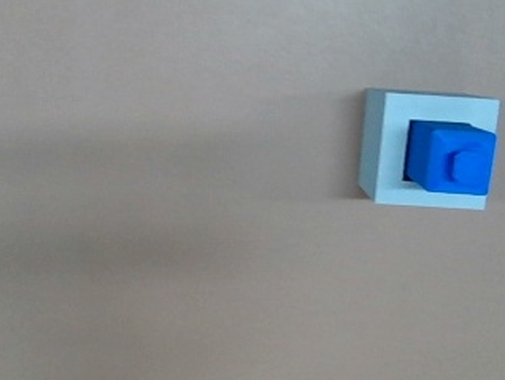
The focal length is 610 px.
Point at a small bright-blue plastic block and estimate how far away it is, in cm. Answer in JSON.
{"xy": [448, 161], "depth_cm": 45.2}
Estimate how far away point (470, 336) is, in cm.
60.8
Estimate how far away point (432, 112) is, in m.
0.487
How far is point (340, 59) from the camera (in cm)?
55.6
